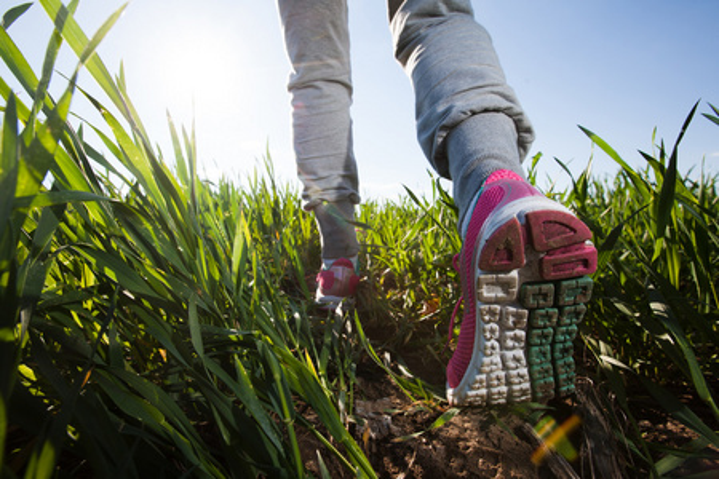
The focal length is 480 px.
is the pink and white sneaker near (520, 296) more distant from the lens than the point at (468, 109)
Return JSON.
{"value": false}

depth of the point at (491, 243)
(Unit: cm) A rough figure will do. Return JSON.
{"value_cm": 38}

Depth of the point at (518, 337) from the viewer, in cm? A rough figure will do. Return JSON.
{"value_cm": 40}

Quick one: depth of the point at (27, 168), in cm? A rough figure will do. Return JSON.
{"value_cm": 24}

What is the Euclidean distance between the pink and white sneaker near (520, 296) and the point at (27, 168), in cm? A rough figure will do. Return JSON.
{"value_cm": 34}

